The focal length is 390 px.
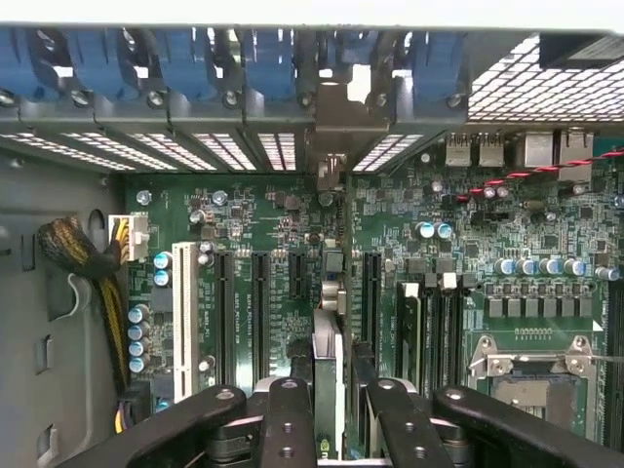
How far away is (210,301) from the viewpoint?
0.21 metres

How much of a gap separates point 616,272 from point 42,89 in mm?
271

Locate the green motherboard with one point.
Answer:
(253, 224)

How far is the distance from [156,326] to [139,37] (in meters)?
0.16

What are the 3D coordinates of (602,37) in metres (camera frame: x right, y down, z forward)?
(0.054, -0.038, 0.071)

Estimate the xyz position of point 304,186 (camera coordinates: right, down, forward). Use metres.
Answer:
(-0.004, -0.029, 0.213)

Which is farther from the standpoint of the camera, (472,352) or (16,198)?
(472,352)

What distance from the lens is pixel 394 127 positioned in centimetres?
11.2

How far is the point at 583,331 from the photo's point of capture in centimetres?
22.0

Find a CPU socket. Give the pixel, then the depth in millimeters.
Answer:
(531, 375), 218 millimeters

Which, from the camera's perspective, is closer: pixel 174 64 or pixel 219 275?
pixel 174 64

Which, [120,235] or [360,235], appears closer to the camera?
[120,235]

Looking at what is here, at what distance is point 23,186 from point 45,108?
0.184 feet

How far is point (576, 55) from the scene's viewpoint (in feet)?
0.27

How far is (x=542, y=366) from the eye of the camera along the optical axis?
0.717 feet

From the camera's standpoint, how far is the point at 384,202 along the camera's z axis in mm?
214

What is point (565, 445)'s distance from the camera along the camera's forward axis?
0.08m

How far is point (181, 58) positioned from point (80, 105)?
0.04m

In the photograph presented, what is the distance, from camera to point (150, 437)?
0.08 meters

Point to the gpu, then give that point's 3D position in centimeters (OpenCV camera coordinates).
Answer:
(329,336), at (0.7, 3.6, 14.3)
